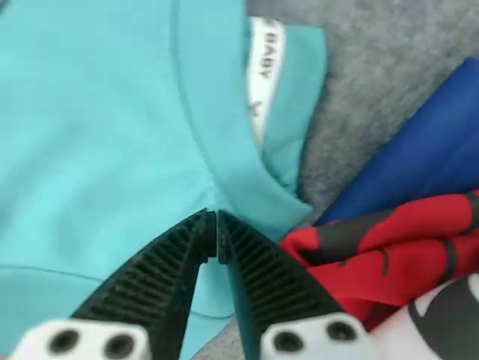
> How far is the small white label at (268, 34) to the teal shirt at (125, 125)? Round it.
6 centimetres.
> The small white label, length end to end? Round it.
4 centimetres.
> Need depth of the small white label from the camera. Round it.
11 centimetres.
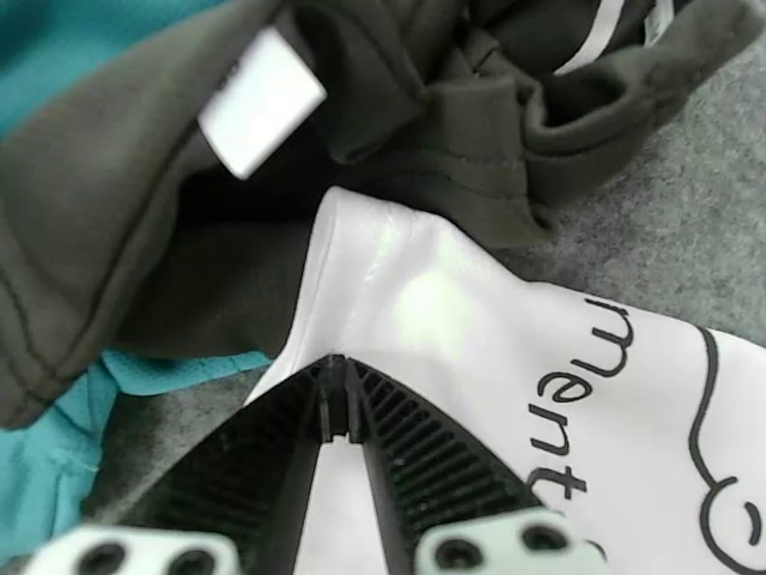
> Need depth of the small white tag at (272, 90) from the camera. Round it.
7 centimetres.
